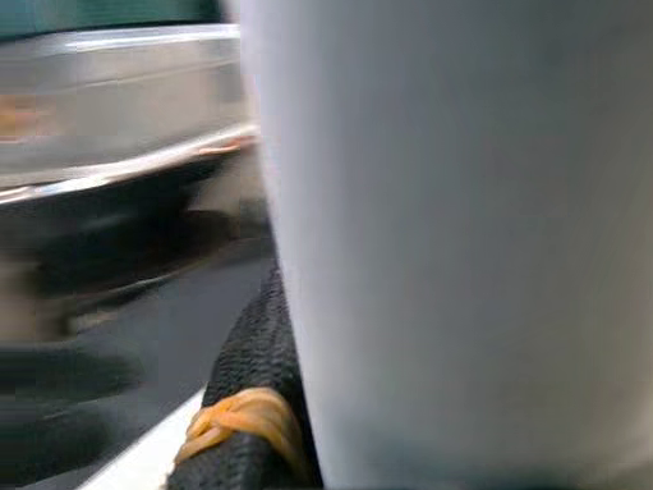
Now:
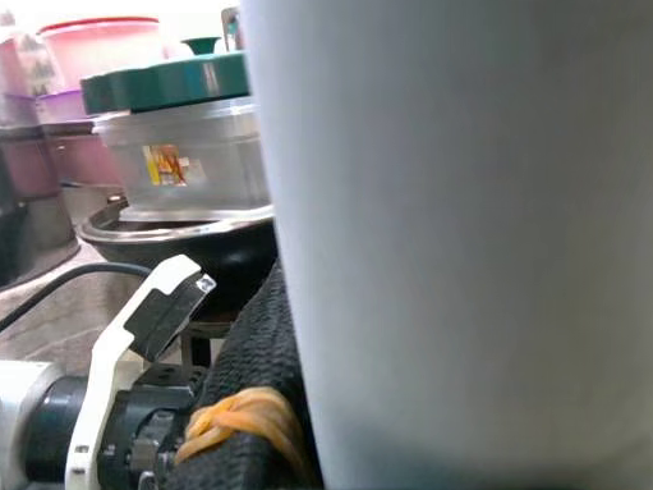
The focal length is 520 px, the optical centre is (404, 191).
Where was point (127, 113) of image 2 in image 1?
out of view
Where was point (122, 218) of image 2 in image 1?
out of view
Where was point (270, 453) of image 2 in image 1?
on the gripper
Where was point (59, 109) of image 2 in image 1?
out of view
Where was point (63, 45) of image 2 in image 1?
out of view
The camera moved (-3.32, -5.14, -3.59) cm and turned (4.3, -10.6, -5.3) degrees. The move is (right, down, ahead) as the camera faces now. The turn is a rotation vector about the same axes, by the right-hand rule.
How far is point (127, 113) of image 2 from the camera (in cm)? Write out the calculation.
In image 1: out of view, so can't triangulate
Estimated depth ~ 48.5 cm
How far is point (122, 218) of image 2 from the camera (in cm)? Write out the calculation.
In image 1: out of view, so can't triangulate
Estimated depth ~ 58.4 cm
